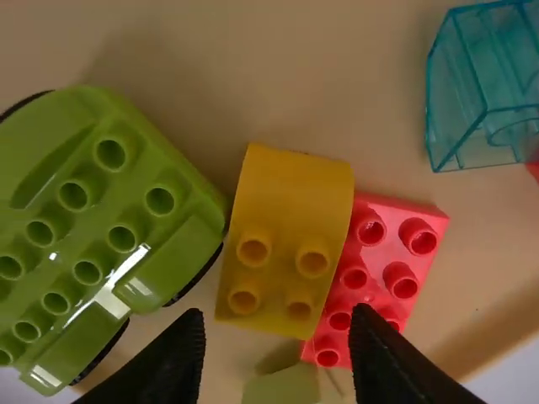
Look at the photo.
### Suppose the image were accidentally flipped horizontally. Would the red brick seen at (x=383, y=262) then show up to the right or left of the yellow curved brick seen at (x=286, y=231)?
left

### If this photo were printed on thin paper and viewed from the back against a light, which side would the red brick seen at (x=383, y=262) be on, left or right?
left

